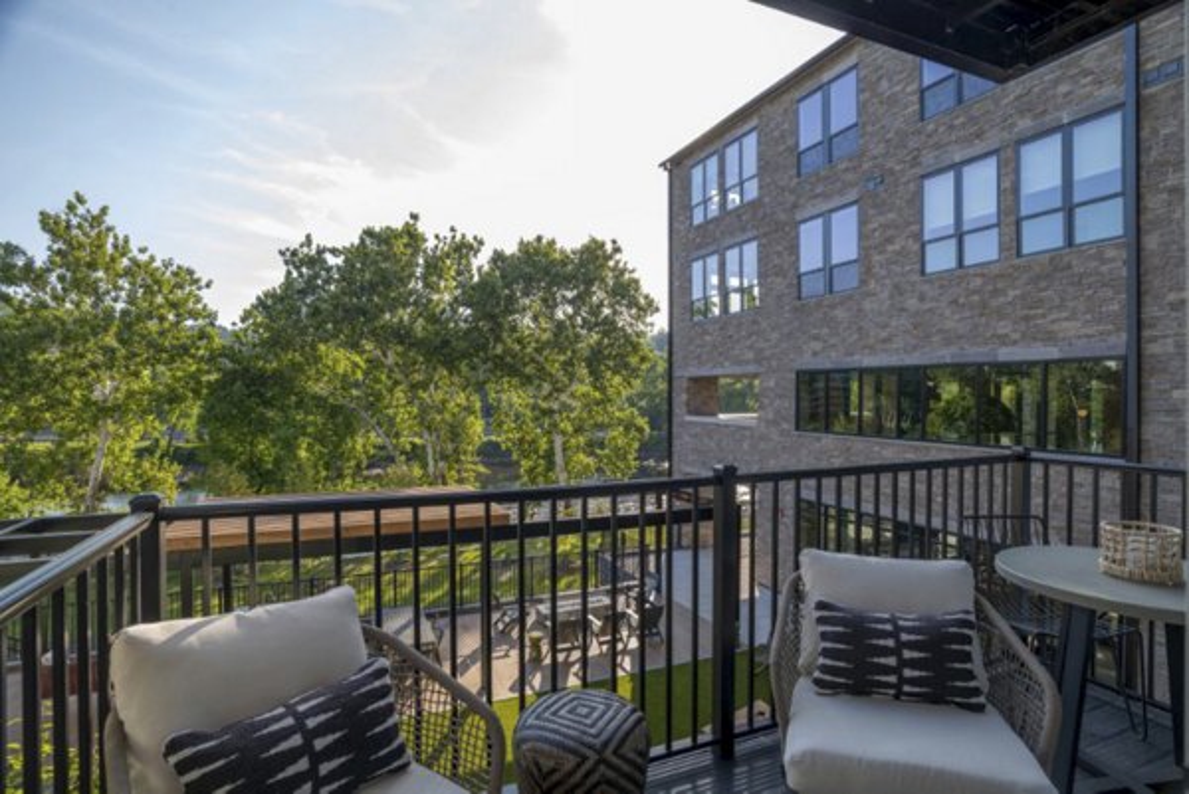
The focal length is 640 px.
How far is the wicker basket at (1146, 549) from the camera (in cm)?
205.7
